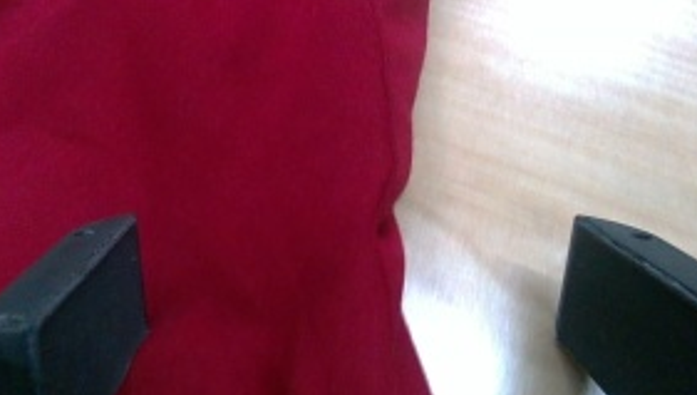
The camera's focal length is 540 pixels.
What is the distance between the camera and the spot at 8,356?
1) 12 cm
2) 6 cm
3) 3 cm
2
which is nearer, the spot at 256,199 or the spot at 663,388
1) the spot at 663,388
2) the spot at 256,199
1
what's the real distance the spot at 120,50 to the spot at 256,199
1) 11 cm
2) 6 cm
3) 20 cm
2
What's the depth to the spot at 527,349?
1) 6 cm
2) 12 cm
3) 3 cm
2
